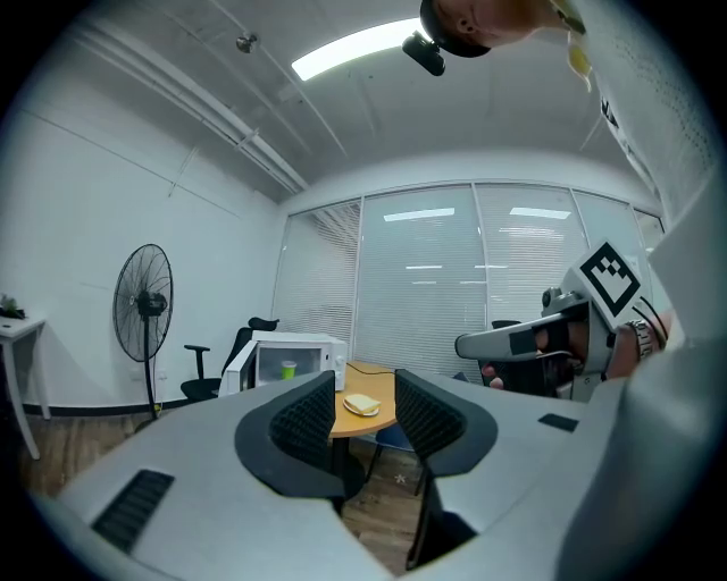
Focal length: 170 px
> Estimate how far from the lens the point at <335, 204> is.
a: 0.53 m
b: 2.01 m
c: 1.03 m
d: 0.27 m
b: 2.01 m
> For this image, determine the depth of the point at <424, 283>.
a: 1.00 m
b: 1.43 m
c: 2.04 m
b: 1.43 m
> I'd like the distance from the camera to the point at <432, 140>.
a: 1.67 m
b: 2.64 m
a: 1.67 m
